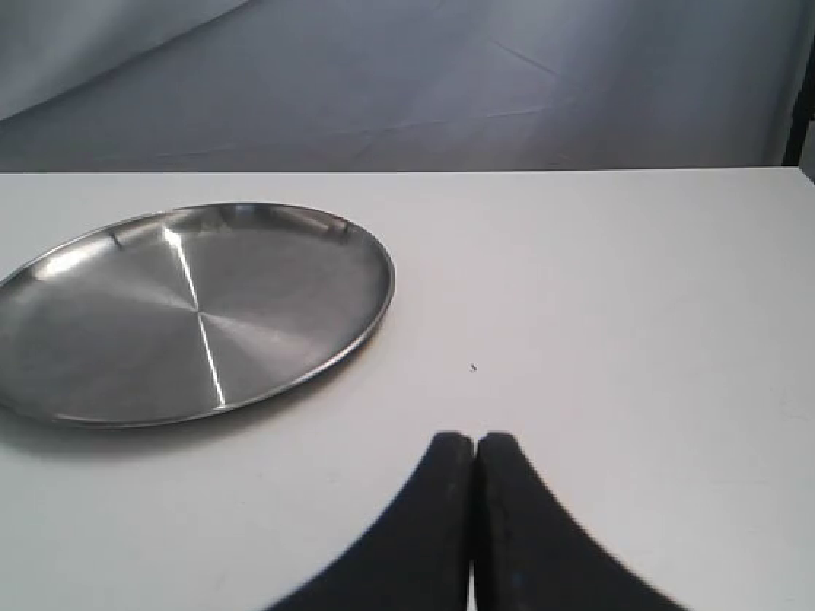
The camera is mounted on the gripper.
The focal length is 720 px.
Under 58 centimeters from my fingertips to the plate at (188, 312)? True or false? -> true
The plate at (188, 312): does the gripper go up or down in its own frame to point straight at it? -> down
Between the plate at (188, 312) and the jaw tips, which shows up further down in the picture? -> the jaw tips
